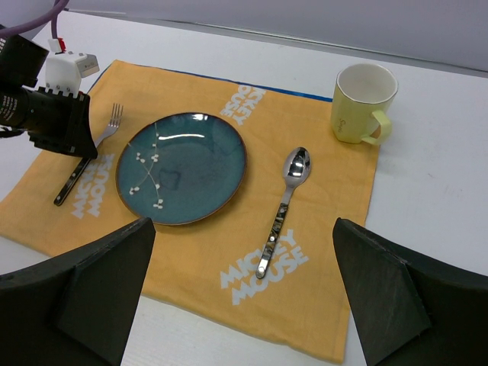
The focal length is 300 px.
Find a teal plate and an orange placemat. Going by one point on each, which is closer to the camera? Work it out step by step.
Teal plate: pixel (183, 168), depth ≈ 49.9 cm
Orange placemat: pixel (320, 304), depth ≈ 38.5 cm
Compare the depths: 38.5 < 49.9
Answer: orange placemat
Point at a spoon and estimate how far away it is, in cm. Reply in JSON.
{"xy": [284, 205], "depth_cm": 44.9}
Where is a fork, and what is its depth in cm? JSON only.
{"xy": [113, 122], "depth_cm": 56.9}
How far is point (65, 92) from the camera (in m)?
0.444
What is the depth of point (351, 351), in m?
0.359
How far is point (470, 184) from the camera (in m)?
0.447
